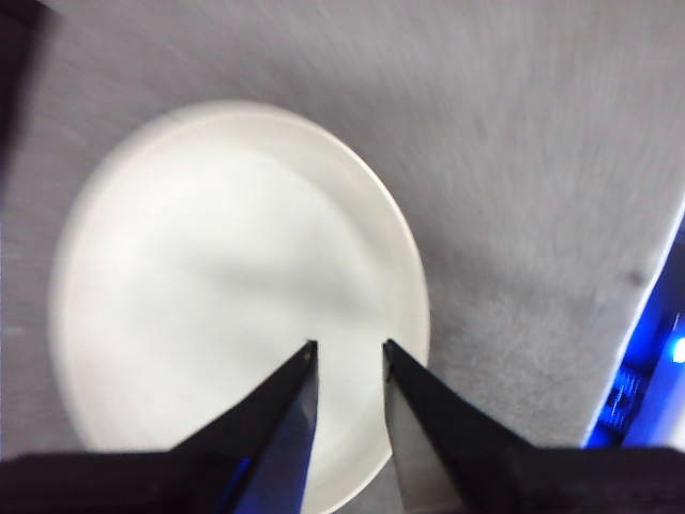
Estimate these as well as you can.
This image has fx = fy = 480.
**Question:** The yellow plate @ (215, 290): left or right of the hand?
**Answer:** left

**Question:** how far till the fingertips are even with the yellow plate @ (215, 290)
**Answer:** 4.8 in

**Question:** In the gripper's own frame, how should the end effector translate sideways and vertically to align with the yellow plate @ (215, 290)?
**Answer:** left by 2.8 in; down by 1.4 in

